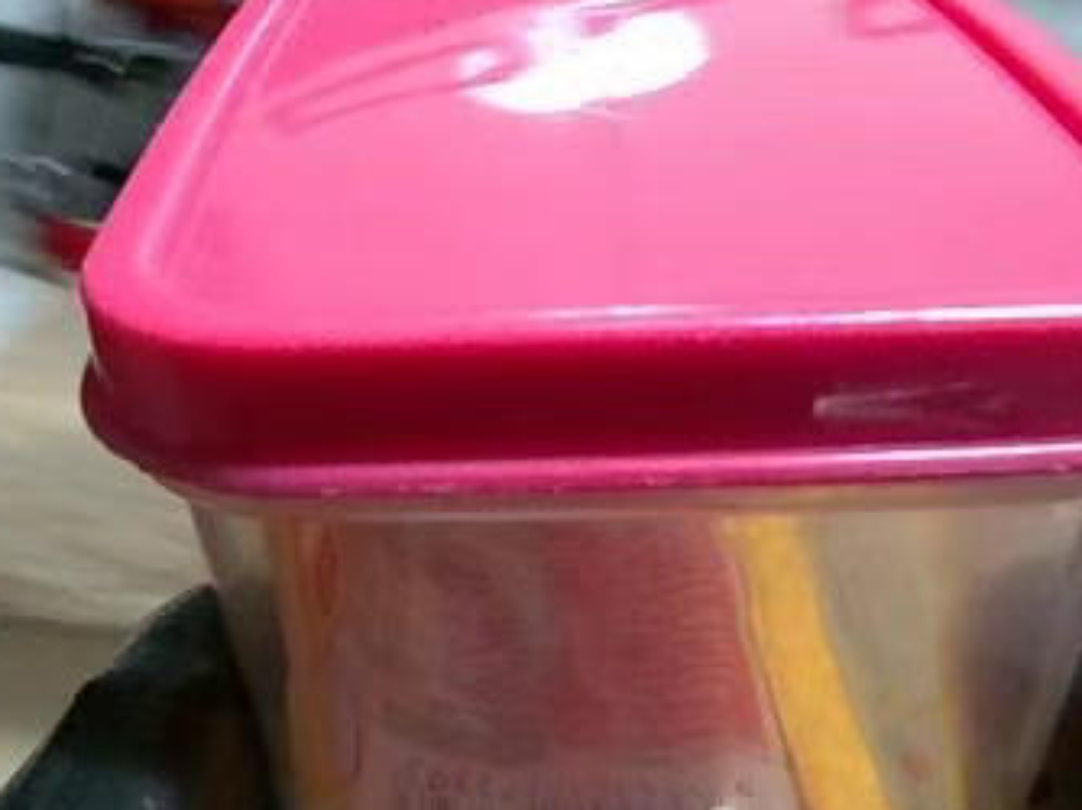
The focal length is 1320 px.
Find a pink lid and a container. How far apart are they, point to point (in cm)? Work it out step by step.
Pink lid: at (610, 205), depth: about 7.4 cm
Container: at (662, 348), depth: about 6.0 cm
Gap across the image: about 1.0 cm
Depth gap = 7.4 - 6.0 = 1.4 cm
Straight-line distance = sqrt(gap across the image^2 + depth gap^2) = sqrt(1.0^2 + 1.4^2) = 1.7 cm
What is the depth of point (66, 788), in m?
0.068
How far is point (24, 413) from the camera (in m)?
0.516
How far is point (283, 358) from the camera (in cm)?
6.1
